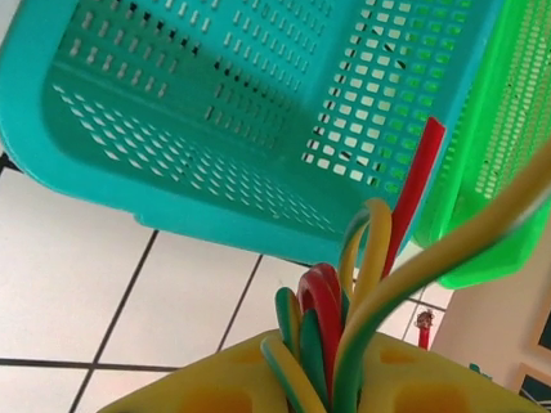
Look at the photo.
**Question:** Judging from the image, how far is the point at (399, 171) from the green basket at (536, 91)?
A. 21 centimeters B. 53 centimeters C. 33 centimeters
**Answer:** C

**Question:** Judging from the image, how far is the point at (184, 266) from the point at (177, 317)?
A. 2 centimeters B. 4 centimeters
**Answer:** B

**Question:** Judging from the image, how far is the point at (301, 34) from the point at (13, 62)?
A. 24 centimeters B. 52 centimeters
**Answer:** A

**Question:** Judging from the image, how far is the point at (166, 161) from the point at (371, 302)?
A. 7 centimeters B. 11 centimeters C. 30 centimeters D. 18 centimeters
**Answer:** D

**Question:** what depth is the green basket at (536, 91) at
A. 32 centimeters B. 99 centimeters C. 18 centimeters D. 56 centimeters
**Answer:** D

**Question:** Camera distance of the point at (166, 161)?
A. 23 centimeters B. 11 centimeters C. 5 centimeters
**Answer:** A

